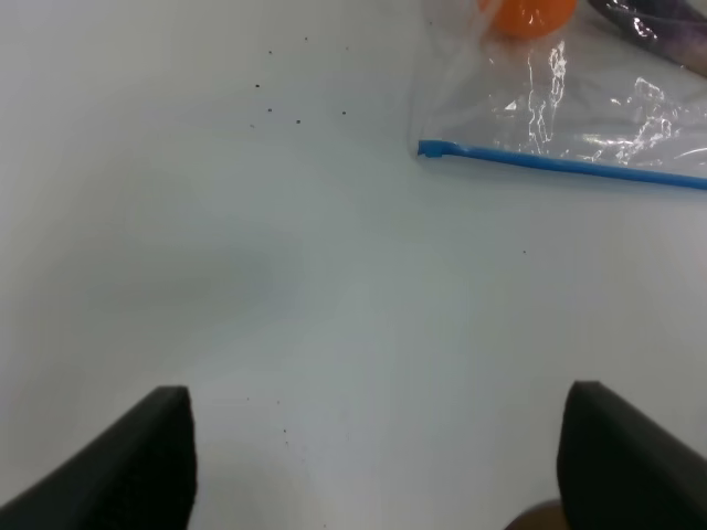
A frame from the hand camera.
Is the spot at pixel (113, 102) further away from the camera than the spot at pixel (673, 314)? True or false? True
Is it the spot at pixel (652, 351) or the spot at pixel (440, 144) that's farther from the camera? The spot at pixel (440, 144)
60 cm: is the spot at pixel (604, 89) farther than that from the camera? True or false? False
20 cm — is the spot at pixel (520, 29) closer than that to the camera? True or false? False
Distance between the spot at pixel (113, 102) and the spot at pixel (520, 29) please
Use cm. Approx. 30.0 cm
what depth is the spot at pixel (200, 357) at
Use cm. Approx. 37.1 cm
